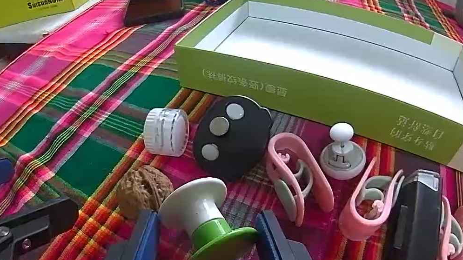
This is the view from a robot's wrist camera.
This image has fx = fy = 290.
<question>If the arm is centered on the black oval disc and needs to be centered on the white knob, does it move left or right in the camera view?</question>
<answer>right</answer>
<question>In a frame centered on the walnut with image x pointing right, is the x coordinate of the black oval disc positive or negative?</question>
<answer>positive</answer>
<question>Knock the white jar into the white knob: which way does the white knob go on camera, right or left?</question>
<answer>right</answer>
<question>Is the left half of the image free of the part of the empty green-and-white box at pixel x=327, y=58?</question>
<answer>yes</answer>
